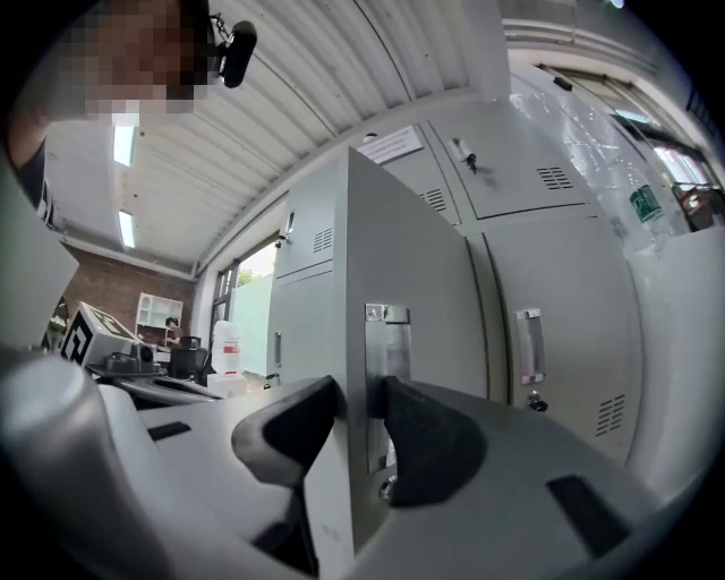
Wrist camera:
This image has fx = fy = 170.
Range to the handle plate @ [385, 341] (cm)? 10.4 centimetres
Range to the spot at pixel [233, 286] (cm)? 257.4 centimetres
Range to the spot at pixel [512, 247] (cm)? 23.0 centimetres
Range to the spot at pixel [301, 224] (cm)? 54.0 centimetres
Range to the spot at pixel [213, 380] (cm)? 103.7 centimetres
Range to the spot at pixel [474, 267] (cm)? 25.9 centimetres
